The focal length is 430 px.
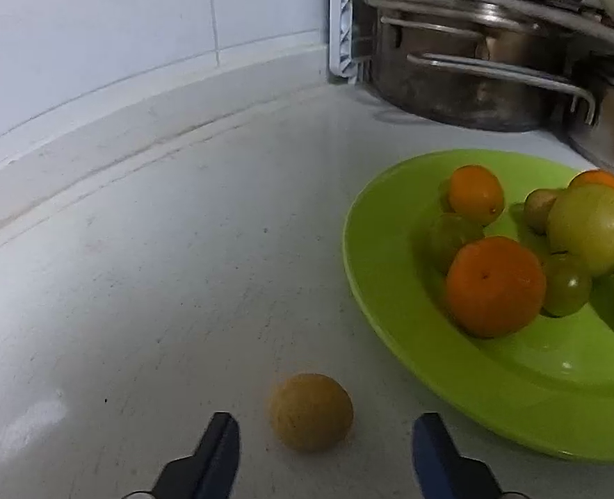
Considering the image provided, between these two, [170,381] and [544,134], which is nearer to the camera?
[170,381]

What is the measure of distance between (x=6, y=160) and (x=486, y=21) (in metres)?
0.373

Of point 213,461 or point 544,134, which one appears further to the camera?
point 544,134

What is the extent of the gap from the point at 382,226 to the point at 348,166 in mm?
100

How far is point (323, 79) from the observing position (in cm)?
44.3

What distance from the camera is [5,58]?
0.756ft

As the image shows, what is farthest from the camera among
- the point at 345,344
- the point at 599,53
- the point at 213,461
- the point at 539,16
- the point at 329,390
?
the point at 599,53

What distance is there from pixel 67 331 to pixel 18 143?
0.578 ft

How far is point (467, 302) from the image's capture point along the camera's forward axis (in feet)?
0.506

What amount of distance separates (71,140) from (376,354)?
0.899ft

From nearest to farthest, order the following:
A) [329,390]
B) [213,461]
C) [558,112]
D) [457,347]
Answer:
[213,461] → [329,390] → [457,347] → [558,112]

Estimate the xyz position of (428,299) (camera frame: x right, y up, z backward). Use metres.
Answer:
(0.051, -0.020, -0.175)

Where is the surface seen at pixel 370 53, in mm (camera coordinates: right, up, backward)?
(66, 215, -425)

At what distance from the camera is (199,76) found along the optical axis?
349 millimetres

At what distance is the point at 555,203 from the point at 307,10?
332mm

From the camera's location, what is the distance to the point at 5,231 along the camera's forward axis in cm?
26.4

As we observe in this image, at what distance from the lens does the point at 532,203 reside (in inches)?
8.54

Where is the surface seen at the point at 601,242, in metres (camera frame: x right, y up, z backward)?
(0.140, 0.009, -0.170)

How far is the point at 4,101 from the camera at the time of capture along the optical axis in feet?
0.805

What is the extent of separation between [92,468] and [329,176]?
0.224 metres

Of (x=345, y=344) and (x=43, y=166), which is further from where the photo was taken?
(x=43, y=166)

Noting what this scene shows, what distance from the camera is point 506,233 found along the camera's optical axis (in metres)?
0.225

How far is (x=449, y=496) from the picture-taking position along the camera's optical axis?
0.072 meters
